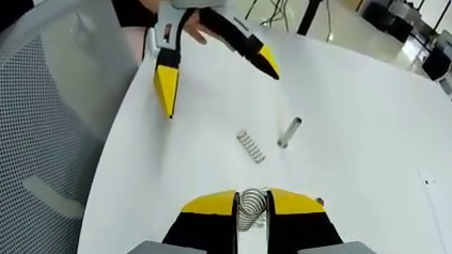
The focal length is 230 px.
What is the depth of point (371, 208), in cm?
27.7
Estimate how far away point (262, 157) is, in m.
0.299
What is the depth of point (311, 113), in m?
0.406
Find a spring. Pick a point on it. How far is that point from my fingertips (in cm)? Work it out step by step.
Where the fingertips would meet: at (251, 198), depth ≈ 12.5 cm
Spring: at (244, 139), depth ≈ 31.5 cm
Forward = object depth − fingertip depth = 31.5 − 12.5 = 19.0 cm
Right of the fingertips ≈ -0.5 cm
Down from the fingertips ≈ 0.1 cm
Total distance = √(forward² + right² + down²) = √(19.0² + (-0.5)² + 0.1²) = 19.0 cm
